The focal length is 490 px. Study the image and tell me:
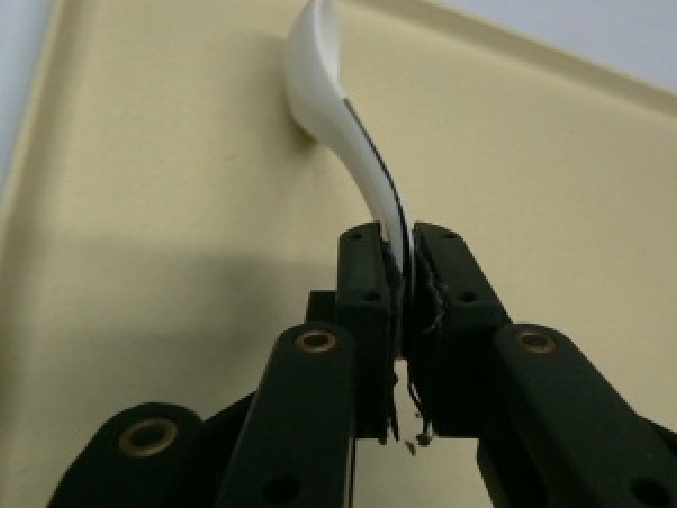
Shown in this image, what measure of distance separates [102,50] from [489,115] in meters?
0.160

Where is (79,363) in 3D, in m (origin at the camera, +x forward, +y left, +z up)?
(0.110, 0.058, -0.024)

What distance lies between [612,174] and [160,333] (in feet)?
0.755

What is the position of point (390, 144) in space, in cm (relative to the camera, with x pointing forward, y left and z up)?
(18.7, -2.0, 4.2)

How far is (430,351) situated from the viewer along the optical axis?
0.083 metres

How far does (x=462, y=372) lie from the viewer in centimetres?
8.0

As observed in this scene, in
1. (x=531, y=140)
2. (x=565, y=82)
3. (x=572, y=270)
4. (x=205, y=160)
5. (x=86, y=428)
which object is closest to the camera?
(x=86, y=428)

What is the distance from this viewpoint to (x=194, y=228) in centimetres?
13.7

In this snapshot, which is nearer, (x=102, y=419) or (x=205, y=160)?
(x=102, y=419)

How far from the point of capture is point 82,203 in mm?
128

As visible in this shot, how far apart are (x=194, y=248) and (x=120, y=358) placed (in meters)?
0.035

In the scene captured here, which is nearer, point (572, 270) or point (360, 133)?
point (360, 133)

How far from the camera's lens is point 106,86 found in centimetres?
14.8

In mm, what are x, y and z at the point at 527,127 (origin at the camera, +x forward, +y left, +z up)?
(233, -92, 62)

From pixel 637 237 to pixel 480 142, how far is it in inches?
3.61

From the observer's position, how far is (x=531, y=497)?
0.063m

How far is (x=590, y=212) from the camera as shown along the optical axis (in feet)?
0.725

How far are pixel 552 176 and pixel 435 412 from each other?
0.173 meters

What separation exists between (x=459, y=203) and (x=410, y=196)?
0.074ft

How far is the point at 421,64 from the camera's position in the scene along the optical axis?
0.221 m

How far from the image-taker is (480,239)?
0.183 meters

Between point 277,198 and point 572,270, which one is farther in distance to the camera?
point 572,270

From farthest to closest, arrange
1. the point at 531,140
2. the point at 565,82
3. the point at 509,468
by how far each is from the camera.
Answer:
the point at 565,82, the point at 531,140, the point at 509,468
